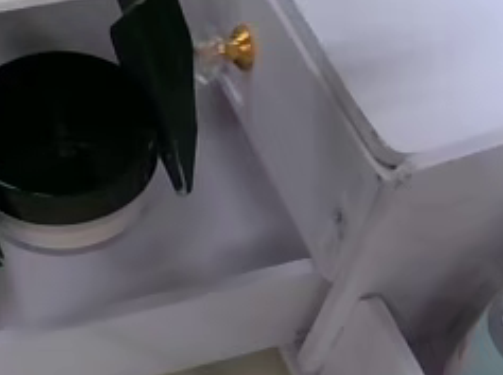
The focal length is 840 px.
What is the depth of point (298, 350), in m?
0.295
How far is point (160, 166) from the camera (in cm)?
32.9
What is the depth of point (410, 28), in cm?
23.0
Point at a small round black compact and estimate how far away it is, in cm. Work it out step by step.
Pixel: (58, 123)
Edges: (32, 55), (100, 243)
Apparent size = sqrt((100 - 32)**2 + (243 - 55)**2) = 200 px
Real size ~ 7.1 cm
Depth = focal length * real size / apparent size = 840 * 7.1 / 200 = 29.8 cm
